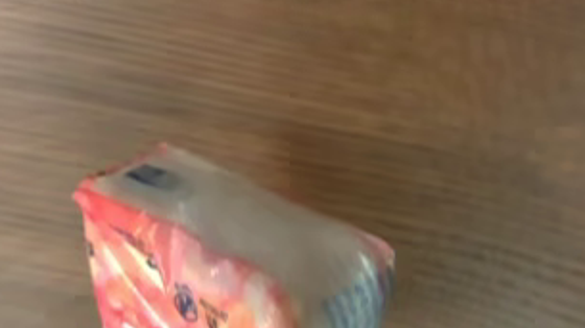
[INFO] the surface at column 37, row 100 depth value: 147 mm
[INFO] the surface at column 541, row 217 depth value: 145 mm
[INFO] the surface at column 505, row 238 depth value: 148 mm
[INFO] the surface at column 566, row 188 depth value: 143 mm
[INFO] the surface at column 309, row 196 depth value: 148 mm
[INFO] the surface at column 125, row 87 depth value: 144 mm
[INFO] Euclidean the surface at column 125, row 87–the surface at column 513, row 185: 92 mm
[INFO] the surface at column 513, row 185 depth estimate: 144 mm
